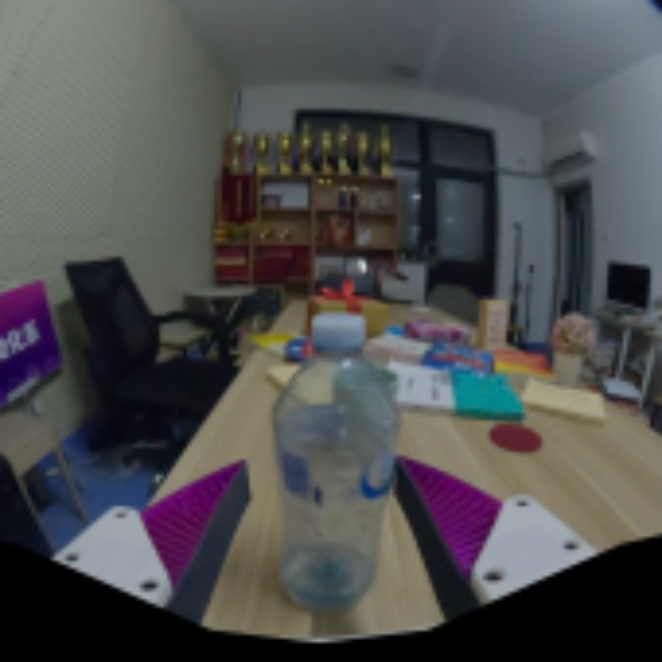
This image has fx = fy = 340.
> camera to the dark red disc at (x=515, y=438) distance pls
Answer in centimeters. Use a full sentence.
Measured from the camera, the dark red disc at (x=515, y=438) is 45.4 centimeters away.
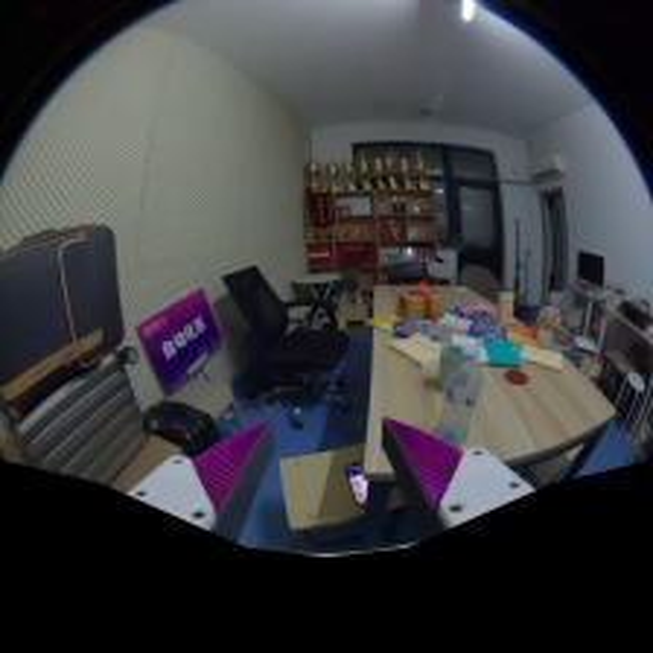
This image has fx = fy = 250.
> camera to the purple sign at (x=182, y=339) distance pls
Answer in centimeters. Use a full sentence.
Measured from the camera, the purple sign at (x=182, y=339) is 132.5 centimeters away.
